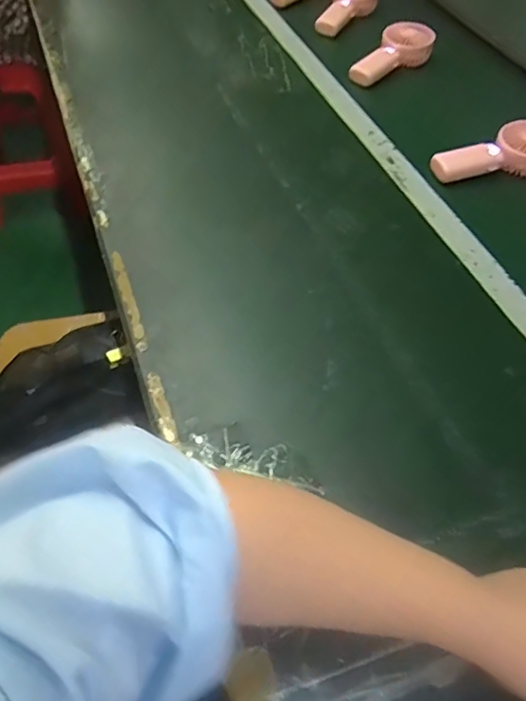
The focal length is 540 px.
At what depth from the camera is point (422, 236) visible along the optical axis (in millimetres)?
652

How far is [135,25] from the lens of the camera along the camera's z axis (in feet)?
3.189

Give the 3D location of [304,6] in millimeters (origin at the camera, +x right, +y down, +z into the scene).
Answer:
(81, -679, 1055)

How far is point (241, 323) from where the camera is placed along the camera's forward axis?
563 millimetres

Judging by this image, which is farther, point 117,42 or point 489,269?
point 117,42

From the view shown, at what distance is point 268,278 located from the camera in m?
0.606

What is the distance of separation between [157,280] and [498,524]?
0.415 meters

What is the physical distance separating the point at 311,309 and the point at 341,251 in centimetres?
9.8

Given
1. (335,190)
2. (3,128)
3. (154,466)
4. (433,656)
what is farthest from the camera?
(3,128)

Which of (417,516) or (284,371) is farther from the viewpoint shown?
(284,371)

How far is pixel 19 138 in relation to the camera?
5.469 feet

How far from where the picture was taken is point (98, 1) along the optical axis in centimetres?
102.6

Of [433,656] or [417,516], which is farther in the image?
[417,516]

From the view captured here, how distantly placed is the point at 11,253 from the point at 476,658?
1.864m

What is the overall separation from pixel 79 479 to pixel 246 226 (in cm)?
45.7

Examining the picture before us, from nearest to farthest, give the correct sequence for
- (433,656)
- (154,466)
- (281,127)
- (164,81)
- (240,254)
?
1. (154,466)
2. (433,656)
3. (240,254)
4. (281,127)
5. (164,81)

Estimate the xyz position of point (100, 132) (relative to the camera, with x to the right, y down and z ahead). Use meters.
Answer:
(-0.229, -0.308, 0.757)

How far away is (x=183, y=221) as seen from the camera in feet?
2.159

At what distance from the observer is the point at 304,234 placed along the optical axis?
0.651 metres

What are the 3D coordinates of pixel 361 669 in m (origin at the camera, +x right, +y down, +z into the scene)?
(0.070, 0.227, 0.380)

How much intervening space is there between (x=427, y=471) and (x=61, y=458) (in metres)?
0.319

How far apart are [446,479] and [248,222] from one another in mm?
381

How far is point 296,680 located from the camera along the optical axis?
374 mm
